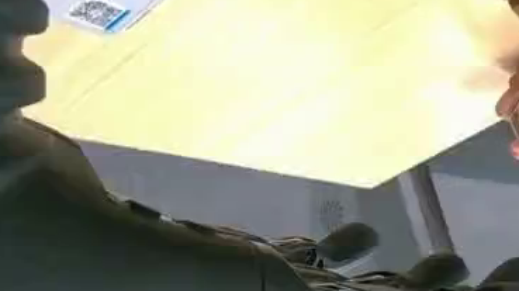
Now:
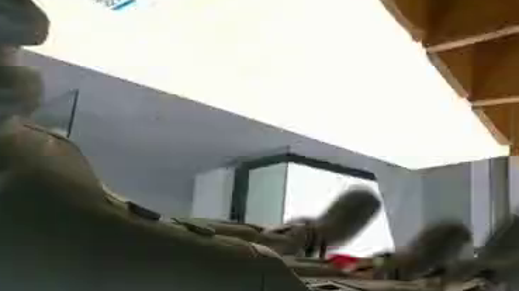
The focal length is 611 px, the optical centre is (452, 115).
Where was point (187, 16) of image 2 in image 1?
[162, 38]
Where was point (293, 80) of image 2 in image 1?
[258, 98]
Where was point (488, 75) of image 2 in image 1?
out of view
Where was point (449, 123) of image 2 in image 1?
[399, 119]
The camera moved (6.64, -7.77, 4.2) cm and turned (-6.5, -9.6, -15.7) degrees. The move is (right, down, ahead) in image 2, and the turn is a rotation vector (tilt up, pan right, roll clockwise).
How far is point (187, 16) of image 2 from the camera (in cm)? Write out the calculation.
In image 1: (162, 38)
Lens distortion: small
Without the rotation = (162, 38) rotated by (6.5, 9.6, 15.7) degrees = (311, -87)
Shift in x = 311 - 187 = 124 px
Pixels from centre = 311 - 452 = -141 px
Depth = (focal length * move right - pixels from centre * move ahead) / shift = (611 * 6.64 - (-141) * 4.2) / 124 = (4057.04 - (-592.2)) / 124 = 4649.24 / 124 = 37.5 cm
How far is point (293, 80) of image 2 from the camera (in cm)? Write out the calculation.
In image 1: (258, 98)
Lens distortion: small
Without the rotation = (258, 98) rotated by (6.5, 9.6, 15.7) degrees = (384, -6)
Shift in x = 384 - 293 = 91 px
Pixels from centre = 384 - 452 = -68 px
Depth = (focal length * move right - pixels from centre * move ahead) / shift = (611 * 6.64 - (-68) * 4.2) / 91 = (4057.04 - (-285.6)) / 91 = 4342.64 / 91 = 47.7 cm
